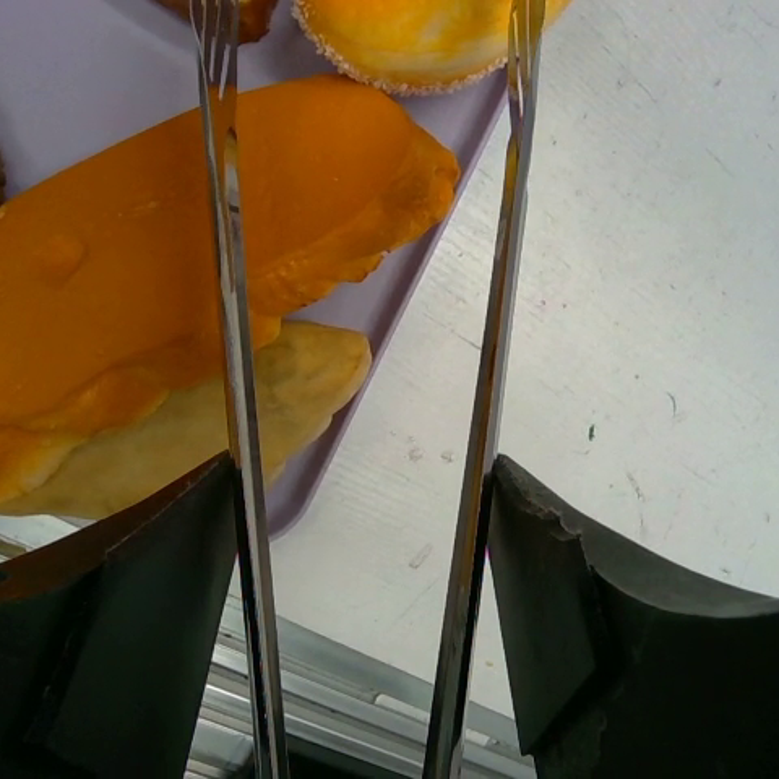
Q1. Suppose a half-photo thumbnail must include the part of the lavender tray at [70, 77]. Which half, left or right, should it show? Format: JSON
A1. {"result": "left"}

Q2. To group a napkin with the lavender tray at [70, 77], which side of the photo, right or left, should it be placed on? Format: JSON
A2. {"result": "left"}

